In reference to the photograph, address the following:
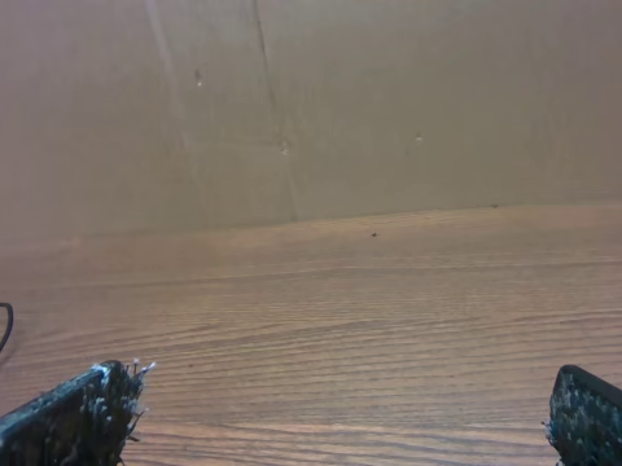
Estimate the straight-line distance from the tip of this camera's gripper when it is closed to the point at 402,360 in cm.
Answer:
27.6

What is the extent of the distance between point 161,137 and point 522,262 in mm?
526

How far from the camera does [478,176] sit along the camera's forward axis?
57.4cm

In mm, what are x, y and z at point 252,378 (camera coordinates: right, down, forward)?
(-49, 125, 367)

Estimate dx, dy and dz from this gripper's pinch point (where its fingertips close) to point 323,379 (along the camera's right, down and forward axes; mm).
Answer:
(3, 87, 254)

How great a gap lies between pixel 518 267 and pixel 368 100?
0.29 m

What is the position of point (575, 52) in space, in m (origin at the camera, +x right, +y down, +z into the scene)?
(0.326, -0.223, 0.485)

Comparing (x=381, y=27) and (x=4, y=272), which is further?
(x=4, y=272)

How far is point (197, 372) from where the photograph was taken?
1.270 feet

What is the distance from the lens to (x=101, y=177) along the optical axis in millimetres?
695

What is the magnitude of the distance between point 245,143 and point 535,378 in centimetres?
47.8

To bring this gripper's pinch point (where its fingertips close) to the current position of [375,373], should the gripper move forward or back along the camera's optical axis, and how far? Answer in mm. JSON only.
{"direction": "forward", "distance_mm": 249}

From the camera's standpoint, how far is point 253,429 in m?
0.32

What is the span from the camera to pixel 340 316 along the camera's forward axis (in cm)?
42.3

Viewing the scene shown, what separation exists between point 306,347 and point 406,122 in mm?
337

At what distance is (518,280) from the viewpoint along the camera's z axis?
42.0 centimetres

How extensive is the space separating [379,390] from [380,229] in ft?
0.95

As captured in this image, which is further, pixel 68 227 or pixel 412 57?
pixel 68 227

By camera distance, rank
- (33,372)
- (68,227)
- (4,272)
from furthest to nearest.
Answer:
(68,227)
(4,272)
(33,372)

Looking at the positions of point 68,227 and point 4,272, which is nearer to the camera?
point 4,272

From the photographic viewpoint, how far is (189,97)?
0.61 meters

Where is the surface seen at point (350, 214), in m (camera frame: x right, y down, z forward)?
(0.062, -0.029, 0.638)

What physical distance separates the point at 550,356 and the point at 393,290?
0.546 feet

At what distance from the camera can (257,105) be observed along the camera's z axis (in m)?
0.59

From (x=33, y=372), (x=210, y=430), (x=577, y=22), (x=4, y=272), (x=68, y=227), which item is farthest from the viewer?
(x=68, y=227)

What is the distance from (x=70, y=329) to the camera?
49.0cm

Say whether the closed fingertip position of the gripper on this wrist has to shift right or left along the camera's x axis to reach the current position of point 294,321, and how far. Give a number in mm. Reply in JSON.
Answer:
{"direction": "left", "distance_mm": 24}
